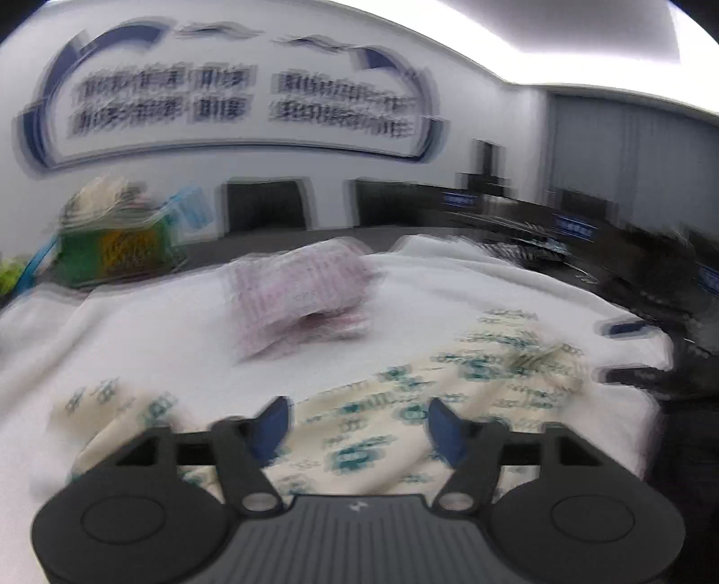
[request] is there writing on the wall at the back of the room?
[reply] yes, there is
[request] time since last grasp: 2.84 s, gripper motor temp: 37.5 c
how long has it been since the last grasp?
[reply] 2.84 s
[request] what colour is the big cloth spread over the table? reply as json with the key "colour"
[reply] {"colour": "white"}
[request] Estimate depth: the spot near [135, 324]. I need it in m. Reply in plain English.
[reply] Seen from the camera, the spot near [135, 324] lies at a depth of 0.38 metres.
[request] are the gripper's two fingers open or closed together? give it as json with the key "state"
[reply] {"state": "open"}
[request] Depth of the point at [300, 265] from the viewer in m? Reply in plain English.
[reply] From where the picture was taken, the point at [300, 265] is about 0.39 metres away.
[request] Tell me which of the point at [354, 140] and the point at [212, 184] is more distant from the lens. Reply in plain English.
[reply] Comparing the point at [212, 184] and the point at [354, 140], the more distant object is the point at [354, 140].
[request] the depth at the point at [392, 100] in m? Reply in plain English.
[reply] The image puts the point at [392, 100] at a depth of 2.74 metres.
